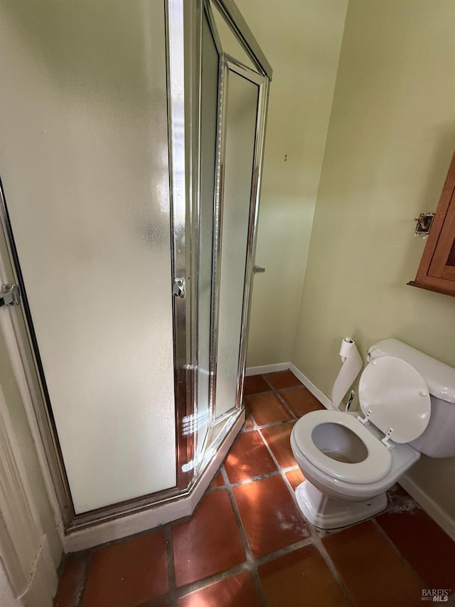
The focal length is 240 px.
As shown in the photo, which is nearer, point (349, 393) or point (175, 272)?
point (175, 272)

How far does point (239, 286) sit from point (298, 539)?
124 centimetres

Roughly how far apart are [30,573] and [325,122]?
2.72m

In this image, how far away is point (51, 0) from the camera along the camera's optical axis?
0.55 metres

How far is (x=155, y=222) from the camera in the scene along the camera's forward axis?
0.76m

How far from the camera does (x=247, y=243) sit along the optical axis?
135 cm

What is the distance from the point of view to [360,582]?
3.17 ft

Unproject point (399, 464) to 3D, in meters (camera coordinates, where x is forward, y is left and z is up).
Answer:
(1.06, -0.76, -0.71)

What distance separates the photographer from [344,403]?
175 centimetres

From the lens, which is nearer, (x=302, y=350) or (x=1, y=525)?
(x=1, y=525)

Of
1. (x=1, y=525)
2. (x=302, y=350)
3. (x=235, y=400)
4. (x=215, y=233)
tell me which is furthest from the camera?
(x=302, y=350)

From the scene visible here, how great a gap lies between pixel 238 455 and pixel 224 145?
1673 millimetres

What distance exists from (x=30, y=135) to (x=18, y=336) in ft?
1.78

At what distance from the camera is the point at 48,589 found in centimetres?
83

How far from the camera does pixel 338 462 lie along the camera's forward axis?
1.01 meters

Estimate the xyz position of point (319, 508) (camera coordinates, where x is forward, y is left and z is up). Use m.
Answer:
(1.16, -0.44, -0.99)

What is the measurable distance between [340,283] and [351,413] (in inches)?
33.6

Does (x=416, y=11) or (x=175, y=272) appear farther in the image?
(x=416, y=11)

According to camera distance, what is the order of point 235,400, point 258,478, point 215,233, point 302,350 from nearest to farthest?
point 215,233
point 258,478
point 235,400
point 302,350

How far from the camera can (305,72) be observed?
1604 mm

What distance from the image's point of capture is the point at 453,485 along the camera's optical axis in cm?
112

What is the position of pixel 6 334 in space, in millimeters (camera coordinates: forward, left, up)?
(674, 622, -86)

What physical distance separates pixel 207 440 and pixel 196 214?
1.18m
